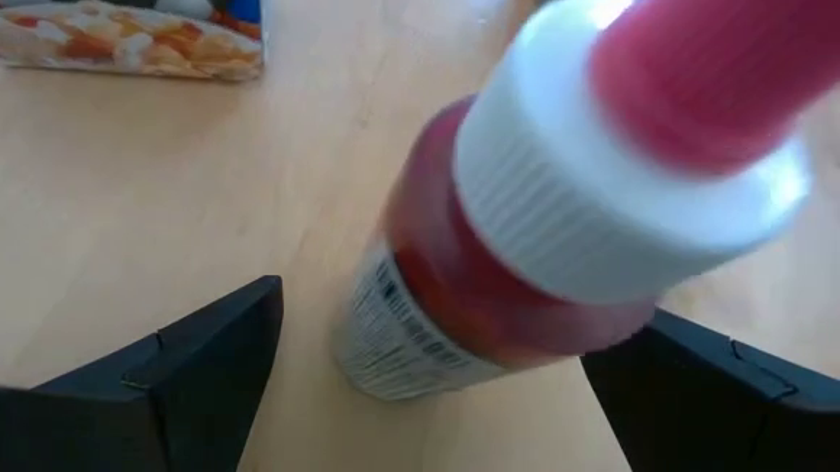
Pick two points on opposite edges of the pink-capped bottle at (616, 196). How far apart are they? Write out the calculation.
Physical span ≈ 2.4 cm
Opposite edges: (511, 45), (675, 282)
Apparent span = √((675 - 511)² + (282 - 45)²) = 288 px
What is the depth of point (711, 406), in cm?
6.5
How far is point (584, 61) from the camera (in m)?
0.04
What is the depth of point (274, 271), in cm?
12.3
